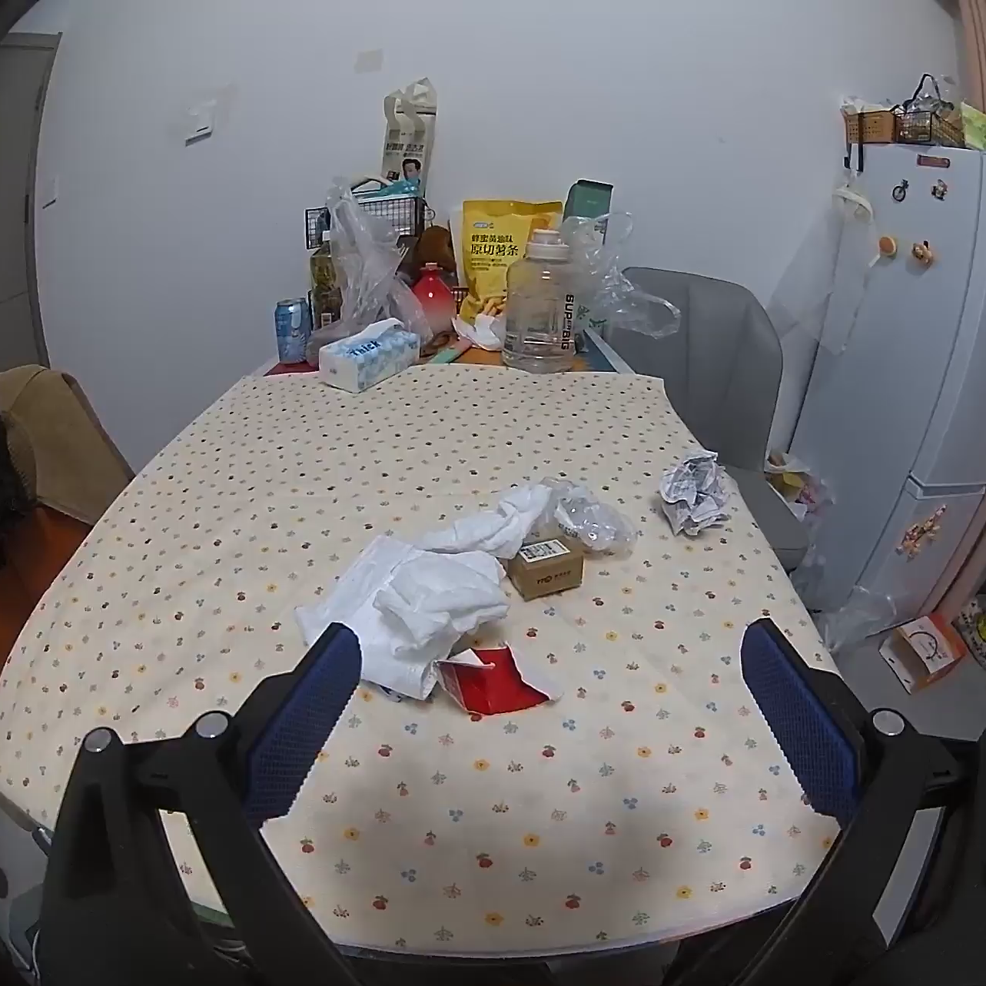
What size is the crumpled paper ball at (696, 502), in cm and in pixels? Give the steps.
True span ≈ 6.6 cm
Edges: (686, 457), (703, 530)
Apparent span = sqrt((703 - 686)^2 + (530 - 457)^2) = 75 px
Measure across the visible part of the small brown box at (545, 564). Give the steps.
True span ≈ 3.9 cm
Edges: (538, 539), (554, 592)
Apparent span = sqrt((554 - 538)^2 + (592 - 539)^2) = 55 px
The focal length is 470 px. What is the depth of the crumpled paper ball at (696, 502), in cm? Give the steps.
Distance from the camera = focal length * true span / apparent span = 470 * 6.6 / 75 = 41.4 cm
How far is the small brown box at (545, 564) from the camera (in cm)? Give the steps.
Distance from the camera = focal length * true span / apparent span = 470 * 3.9 / 55 = 33.3 cm
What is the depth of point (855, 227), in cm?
94.4
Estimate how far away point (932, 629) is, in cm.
109.4
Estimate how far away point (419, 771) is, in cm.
21.2
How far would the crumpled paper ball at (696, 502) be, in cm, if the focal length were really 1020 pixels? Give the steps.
Distance from the camera = focal length * true span / apparent span = 1020 * 6.6 / 75 = 89.8 cm
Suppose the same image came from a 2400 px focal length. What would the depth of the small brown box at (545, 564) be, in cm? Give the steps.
Distance from the camera = focal length * true span / apparent span = 2400 * 3.9 / 55 = 170.2 cm
